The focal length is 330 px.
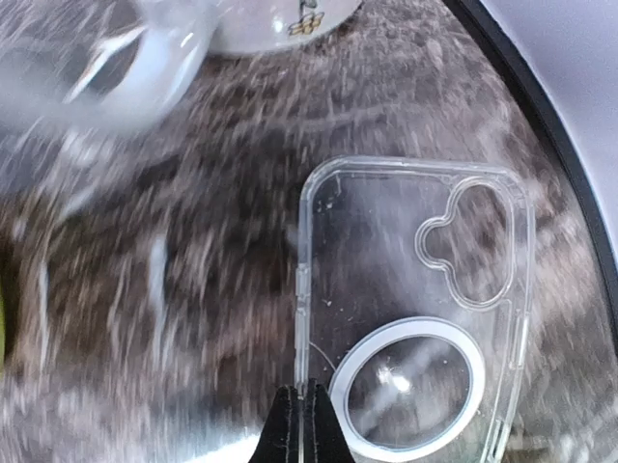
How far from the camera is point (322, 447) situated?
0.204ft

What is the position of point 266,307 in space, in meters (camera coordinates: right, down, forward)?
(-0.011, 0.024, 0.103)

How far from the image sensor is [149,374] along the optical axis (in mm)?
102

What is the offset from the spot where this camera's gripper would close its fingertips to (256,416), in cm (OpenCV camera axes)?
(-1.6, 1.2, 0.9)

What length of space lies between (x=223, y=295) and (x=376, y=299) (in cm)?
5.0

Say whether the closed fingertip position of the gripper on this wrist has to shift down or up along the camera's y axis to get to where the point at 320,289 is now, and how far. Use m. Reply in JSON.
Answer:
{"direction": "up", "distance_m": 0.034}

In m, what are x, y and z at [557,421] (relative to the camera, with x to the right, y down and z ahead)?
(0.121, 0.089, 0.105)

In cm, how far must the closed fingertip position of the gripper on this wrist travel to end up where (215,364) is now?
3.1

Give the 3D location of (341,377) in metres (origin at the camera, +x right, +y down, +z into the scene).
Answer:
(0.014, 0.049, 0.103)

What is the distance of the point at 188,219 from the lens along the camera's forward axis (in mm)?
103

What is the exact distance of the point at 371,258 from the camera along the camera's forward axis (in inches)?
4.16

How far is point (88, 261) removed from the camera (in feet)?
0.335

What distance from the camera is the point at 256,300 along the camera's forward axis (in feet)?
0.339

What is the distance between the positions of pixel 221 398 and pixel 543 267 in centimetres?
13.2

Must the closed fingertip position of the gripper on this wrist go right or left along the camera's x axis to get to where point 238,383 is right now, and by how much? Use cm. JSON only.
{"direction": "left", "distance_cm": 2.1}

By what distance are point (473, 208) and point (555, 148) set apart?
54 millimetres

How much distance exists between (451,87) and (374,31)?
0.116 ft

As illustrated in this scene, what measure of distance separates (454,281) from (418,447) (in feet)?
0.218

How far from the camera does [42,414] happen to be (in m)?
0.101

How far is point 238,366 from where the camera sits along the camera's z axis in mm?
103

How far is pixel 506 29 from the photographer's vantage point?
11.2 centimetres

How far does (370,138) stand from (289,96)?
0.100 feet
